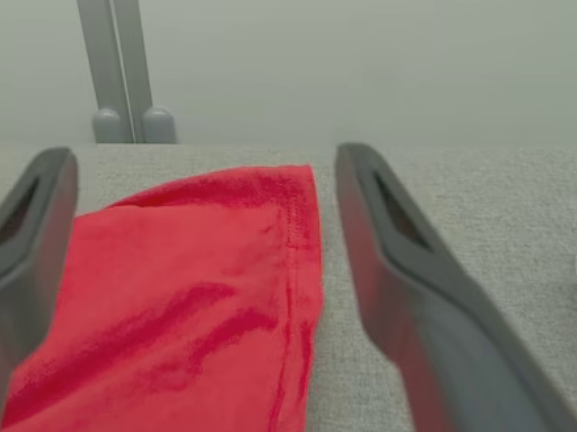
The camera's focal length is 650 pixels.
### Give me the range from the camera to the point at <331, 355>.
30.4 centimetres

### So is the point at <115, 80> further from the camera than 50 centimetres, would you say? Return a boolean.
true

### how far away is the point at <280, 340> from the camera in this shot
29.2 centimetres

